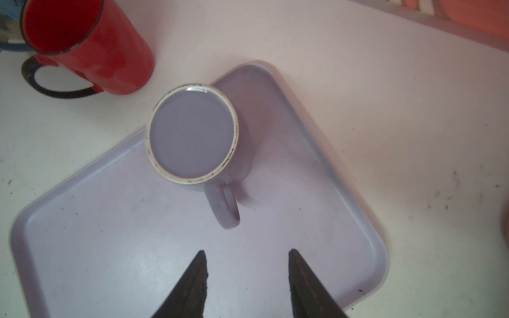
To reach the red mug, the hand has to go left.
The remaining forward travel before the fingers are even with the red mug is 7.3 inches.
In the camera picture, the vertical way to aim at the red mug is up.
